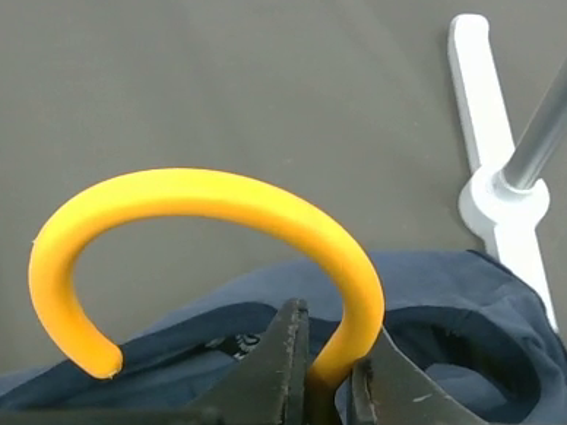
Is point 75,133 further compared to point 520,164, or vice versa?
point 75,133

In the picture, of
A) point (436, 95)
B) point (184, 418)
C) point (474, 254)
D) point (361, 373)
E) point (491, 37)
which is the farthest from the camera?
point (491, 37)

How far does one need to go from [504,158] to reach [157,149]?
257 millimetres

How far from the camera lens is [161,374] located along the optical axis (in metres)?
0.30

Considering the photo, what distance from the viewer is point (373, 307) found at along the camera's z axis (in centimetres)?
9.9

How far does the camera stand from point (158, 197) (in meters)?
0.09

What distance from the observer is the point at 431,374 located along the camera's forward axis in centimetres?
29.9

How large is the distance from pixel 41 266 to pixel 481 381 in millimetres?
257

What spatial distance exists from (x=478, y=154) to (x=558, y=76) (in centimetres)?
12.0

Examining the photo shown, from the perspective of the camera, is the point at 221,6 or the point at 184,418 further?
the point at 221,6

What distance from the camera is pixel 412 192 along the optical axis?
0.42m

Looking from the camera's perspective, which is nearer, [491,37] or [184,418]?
[184,418]

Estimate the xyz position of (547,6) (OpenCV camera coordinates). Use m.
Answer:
(0.258, -0.202, 0.547)

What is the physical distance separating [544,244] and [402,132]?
0.456ft

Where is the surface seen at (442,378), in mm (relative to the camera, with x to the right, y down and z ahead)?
(84, 88, 293)

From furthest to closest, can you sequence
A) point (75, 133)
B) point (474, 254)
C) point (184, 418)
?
point (75, 133) > point (474, 254) > point (184, 418)

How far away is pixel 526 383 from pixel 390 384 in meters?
0.24

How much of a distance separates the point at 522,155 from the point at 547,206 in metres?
0.06

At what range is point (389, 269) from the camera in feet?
1.18

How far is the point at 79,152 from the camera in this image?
1.405ft

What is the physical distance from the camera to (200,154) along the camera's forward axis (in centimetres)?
43.3

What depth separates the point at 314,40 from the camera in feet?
1.65

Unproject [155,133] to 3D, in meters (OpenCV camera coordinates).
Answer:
(-0.096, -0.059, 0.441)
